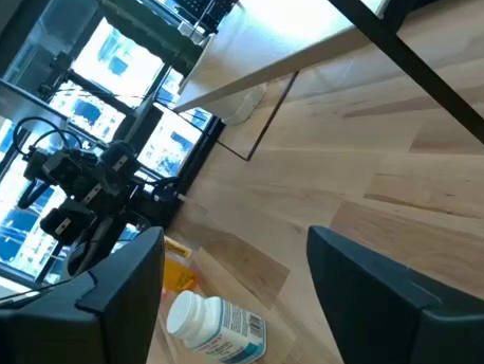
- 0.2 m forward along the gripper axis — would that still leave it short of the white bottle at <219, 329>? Write 1 for yes and 0 for no.
- 0
